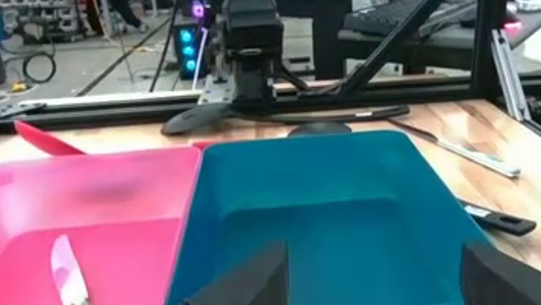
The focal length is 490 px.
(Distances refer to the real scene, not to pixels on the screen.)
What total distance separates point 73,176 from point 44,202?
0.130 ft

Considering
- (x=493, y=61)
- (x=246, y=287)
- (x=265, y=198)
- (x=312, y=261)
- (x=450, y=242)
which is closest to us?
(x=246, y=287)

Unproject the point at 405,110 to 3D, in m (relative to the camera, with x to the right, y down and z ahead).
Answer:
(0.202, -0.063, 0.718)

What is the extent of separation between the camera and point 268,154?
0.48 metres

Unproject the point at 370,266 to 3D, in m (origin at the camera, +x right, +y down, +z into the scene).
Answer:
(0.085, 0.096, 0.405)

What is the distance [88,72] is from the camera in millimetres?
3322

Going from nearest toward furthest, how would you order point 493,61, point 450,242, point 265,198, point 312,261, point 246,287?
point 246,287, point 450,242, point 312,261, point 265,198, point 493,61

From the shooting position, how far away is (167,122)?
0.77 meters

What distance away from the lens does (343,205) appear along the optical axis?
49.2 cm

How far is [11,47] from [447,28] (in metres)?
3.86

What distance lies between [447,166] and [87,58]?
3416 millimetres

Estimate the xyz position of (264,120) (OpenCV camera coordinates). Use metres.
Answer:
(-0.007, -0.047, 0.743)

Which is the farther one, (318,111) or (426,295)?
(318,111)

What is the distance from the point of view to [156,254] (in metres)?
0.45

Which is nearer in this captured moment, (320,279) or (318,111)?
(320,279)

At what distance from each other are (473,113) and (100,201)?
49.1cm

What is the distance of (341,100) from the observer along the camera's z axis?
2.548ft

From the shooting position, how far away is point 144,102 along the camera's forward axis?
2.617 ft

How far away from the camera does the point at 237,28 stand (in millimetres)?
692

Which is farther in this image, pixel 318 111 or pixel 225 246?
pixel 318 111

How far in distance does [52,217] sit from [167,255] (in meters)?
0.13

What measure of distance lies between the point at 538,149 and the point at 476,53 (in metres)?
0.25

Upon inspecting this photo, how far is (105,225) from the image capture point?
49.4cm
